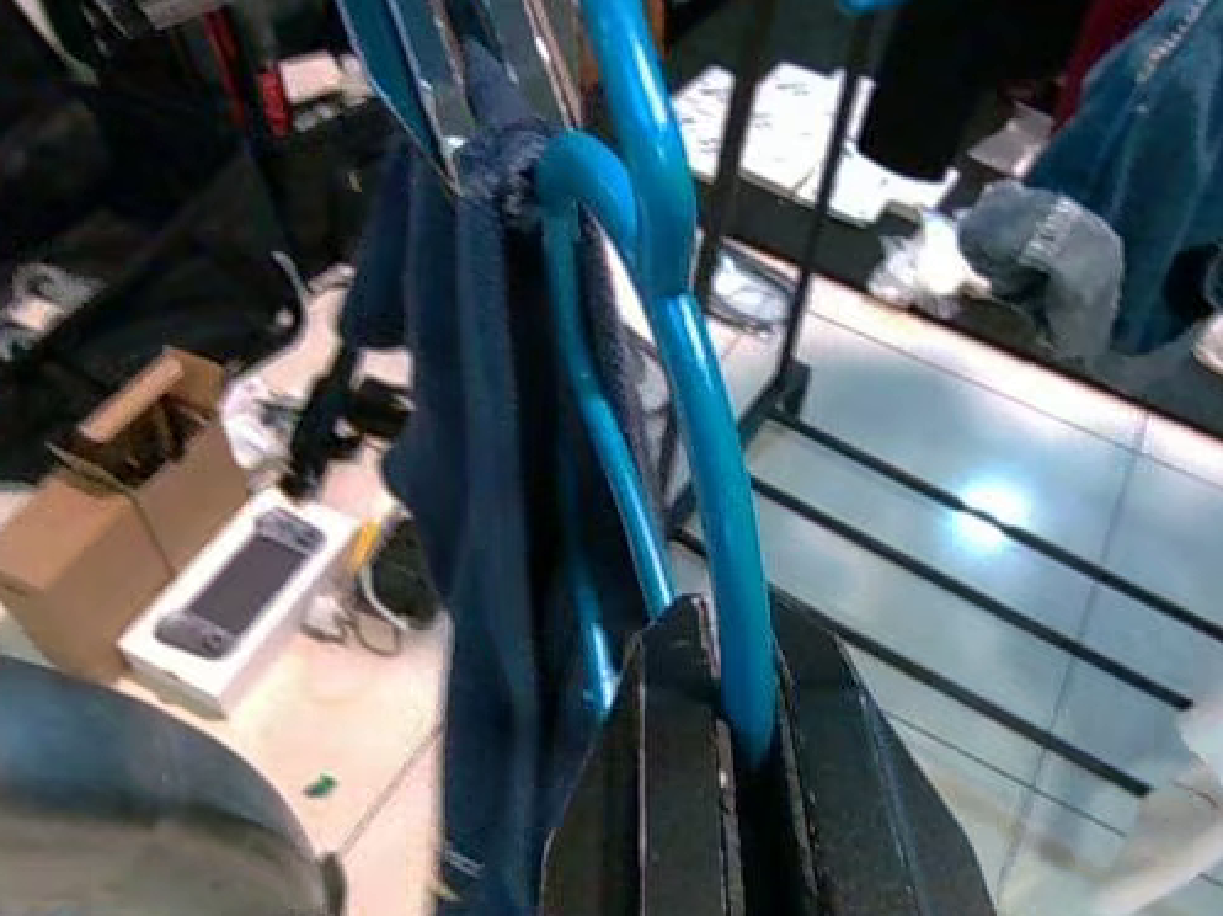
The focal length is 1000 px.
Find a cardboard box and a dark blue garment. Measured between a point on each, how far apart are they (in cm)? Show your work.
Cardboard box: at (146, 486), depth ~ 89.2 cm
Dark blue garment: at (1214, 131), depth ~ 44.8 cm
Offset in the image plane ~ 72.5 cm
Depth offset = 89.2 - 44.8 = 44.4 cm
Total distance = sqrt(offset in the image plane**2 + depth offset**2) = sqrt(72.5**2 + 44.4**2) = 85.0 cm
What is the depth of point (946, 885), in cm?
6.7
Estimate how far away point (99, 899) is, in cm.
41.3
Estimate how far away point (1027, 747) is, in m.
0.92
